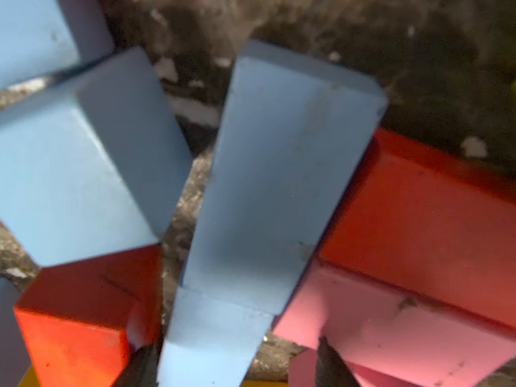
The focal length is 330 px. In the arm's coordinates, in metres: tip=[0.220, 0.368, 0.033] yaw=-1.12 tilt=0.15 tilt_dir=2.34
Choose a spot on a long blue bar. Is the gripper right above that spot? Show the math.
Long blue bar: at (274, 177)
Going straight down, the gripper lands at: (237, 340)
Gap right in the image: about 0.007 m
Gap up in the image: about 0.056 m
Image right, in the arm's axes = (cos(yaw), sin(yaw)) = (cos(-1.12), sin(-1.12)) = (0.436, -0.900)
Image up, in the arm's axes = (-sin(yaw), cos(yaw)) = (0.900, 0.436)
Move = gap right * image right + gap up * image up = 0.007 * (0.436, -0.900) + 0.056 * (0.900, 0.436) = (0.053, 0.018) m
Goal = tip + move = (0.220, 0.368) + (0.053, 0.018) = (0.273, 0.386) m
Distance to move = sqrt(0.053^2 + 0.018^2) = 0.056 m
Lined up (within 0.02 m)? 0.056 >= 0.02, so no
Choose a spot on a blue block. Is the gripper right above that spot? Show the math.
Blue block: at (213, 355)
Going straight down, the gripper lands at: (237, 340)
Gap right in the image: about -0.007 m
Gap up in the image: about -0.009 m
Image right, in the arm's axes = (cos(yaw), sin(yaw)) = (cos(-1.12), sin(-1.12)) = (0.436, -0.900)
Image up, in the arm's axes = (-sin(yaw), cos(yaw)) = (0.900, 0.436)
Move = gap right * image right + gap up * image up = -0.007 * (0.436, -0.900) + (-0.009) * (0.900, 0.436) = (-0.011, 0.002) m
Goal = tip + move = (0.220, 0.368) + (-0.011, 0.002) = (0.209, 0.370) m
Distance to move = sqrt((-0.011)^2 + 0.002^2) = 0.011 m
Lined up (within 0.02 m)? 0.011 < 0.02, so yes
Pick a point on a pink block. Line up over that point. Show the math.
Pink block: at (397, 330)
Going straight down, the gripper lands at: (237, 340)
Gap right in the image: about 0.043 m
Gap up in the image: about 0.015 m
Image right, in the arm's axes = (cos(yaw), sin(yaw)) = (cos(-1.12), sin(-1.12)) = (0.436, -0.900)
Image up, in the arm's axes = (-sin(yaw), cos(yaw)) = (0.900, 0.436)
Move = gap right * image right + gap up * image up = 0.043 * (0.436, -0.900) + 0.015 * (0.900, 0.436) = (0.032, -0.032) m
Goal = tip + move = (0.220, 0.368) + (0.032, -0.032) = (0.252, 0.336) m
Distance to move = sqrt(0.032^2 + (-0.032)^2) = 0.045 m
Lined up already (within 0.02 m)? 0.045 >= 0.02, so no
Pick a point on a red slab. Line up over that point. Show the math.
Red slab: at (468, 228)
Going straight down, the gripper lands at: (237, 340)
Gap right in the image: about 0.049 m
Gap up in the image: about 0.048 m
Image right, in the arm's axes = (cos(yaw), sin(yaw)) = (cos(-1.12), sin(-1.12)) = (0.436, -0.900)
Image up, in the arm's axes = (-sin(yaw), cos(yaw)) = (0.900, 0.436)
Move = gap right * image right + gap up * image up = 0.049 * (0.436, -0.900) + 0.048 * (0.900, 0.436) = (0.065, -0.023) m
Goal = tip + move = (0.220, 0.368) + (0.065, -0.023) = (0.285, 0.345) m
Distance to move = sqrt(0.065^2 + (-0.023)^2) = 0.069 m
Lined up already (within 0.02 m)? 0.069 >= 0.02, so no
